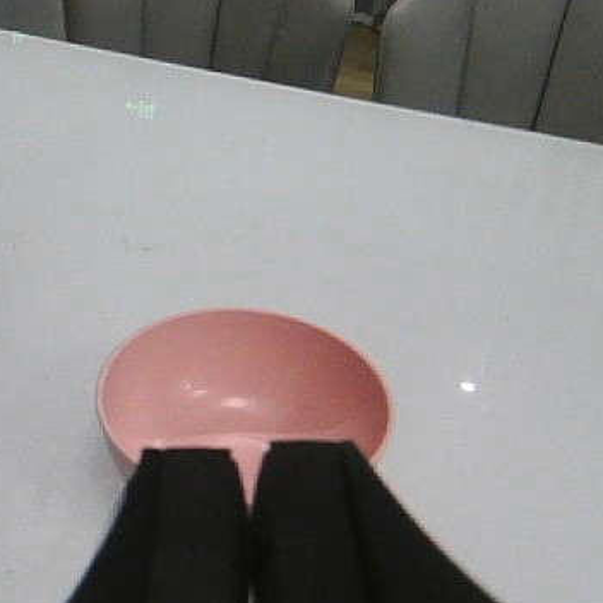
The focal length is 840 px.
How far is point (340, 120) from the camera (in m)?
0.85
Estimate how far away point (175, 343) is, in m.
0.44
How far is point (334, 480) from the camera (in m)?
0.11
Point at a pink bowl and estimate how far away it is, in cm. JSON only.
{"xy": [225, 379], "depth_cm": 45.3}
